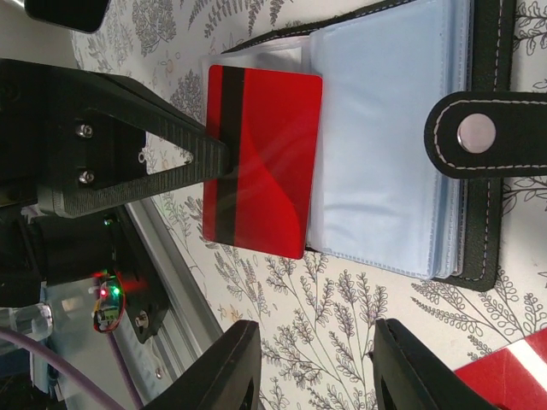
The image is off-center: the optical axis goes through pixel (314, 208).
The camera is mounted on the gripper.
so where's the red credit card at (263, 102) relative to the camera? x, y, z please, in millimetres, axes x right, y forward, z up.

(-22, 162, 47)

